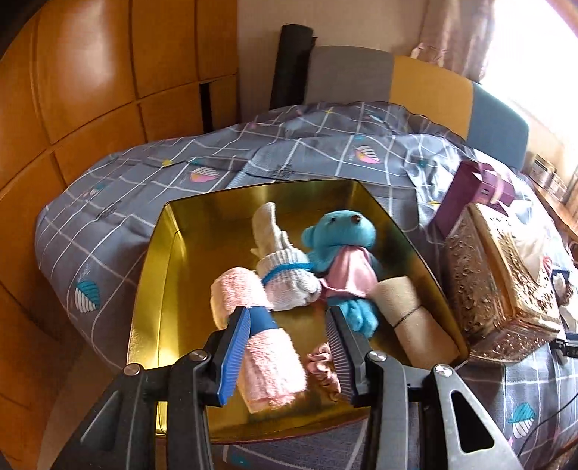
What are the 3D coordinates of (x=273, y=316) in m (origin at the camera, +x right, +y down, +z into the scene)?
(-0.015, 0.081, 0.218)

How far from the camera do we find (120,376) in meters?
0.054

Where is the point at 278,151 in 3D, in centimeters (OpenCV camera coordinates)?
(-2.2, -17.8, 46.7)

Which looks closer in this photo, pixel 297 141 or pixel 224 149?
pixel 297 141

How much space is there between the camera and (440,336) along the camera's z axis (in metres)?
0.160

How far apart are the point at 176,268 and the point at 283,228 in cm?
15.0

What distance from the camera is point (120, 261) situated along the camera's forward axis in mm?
265

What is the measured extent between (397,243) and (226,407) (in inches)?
9.64

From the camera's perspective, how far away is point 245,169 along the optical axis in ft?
1.405

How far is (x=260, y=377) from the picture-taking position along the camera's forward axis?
0.439ft

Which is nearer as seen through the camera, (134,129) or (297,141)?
(297,141)

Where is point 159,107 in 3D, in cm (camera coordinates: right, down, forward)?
(-53.8, -54.9, 74.5)

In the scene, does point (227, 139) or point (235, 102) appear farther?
point (235, 102)

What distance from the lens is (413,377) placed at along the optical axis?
0.063 meters

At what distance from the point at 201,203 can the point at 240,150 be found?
0.920 feet

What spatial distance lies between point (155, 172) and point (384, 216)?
49.7cm

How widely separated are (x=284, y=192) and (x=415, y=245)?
0.662 ft

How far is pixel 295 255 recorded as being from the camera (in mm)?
219

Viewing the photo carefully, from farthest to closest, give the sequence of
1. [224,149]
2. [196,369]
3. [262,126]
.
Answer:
[262,126]
[224,149]
[196,369]

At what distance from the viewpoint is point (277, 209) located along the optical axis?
0.325 metres

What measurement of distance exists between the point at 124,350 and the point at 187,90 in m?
1.094

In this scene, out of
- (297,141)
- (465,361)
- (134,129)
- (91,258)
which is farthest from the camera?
(134,129)

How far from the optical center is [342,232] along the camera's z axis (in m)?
0.233
